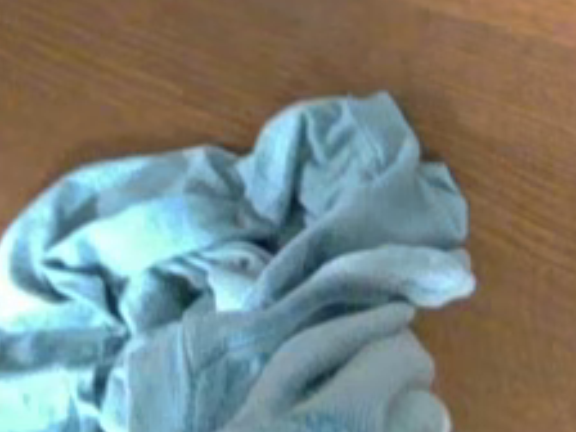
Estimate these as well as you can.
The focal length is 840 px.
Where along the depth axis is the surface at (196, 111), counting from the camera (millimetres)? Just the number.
458
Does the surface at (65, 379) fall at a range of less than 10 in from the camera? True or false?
False
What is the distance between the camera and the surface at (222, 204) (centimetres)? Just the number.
40.1
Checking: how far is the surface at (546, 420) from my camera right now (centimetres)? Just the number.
35.8
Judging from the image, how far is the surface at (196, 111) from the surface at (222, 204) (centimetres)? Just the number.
7.8
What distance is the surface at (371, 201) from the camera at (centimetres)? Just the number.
37.0
